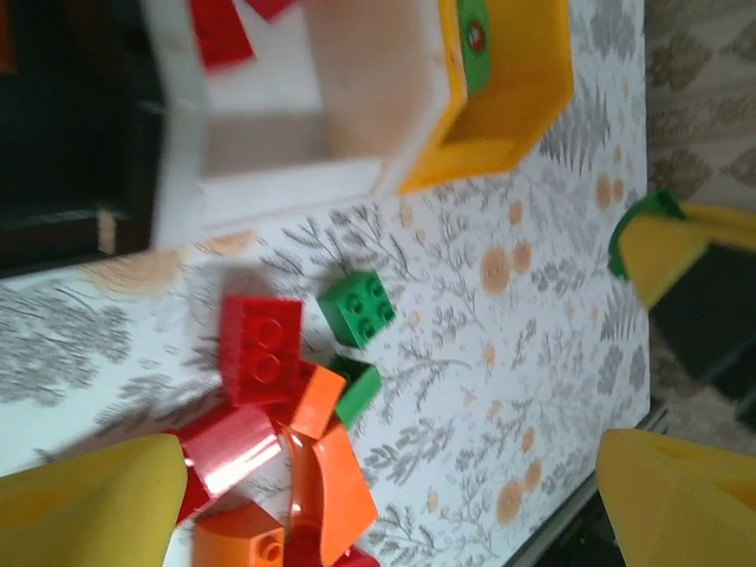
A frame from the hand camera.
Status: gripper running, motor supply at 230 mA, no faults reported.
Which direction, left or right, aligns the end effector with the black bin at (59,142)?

left

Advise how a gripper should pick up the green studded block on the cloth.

Grip it by two opposite sides

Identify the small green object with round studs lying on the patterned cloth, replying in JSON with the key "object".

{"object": "toy building brick"}

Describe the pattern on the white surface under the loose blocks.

Grey leafy sprigs with orange-tan flowers

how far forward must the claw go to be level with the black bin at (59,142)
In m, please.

0.105

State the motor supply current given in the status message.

230 mA

